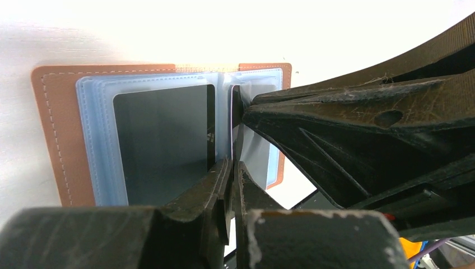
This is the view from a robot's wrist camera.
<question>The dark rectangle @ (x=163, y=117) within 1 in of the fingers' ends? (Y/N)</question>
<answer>N</answer>
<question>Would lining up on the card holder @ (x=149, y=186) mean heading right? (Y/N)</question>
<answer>N</answer>
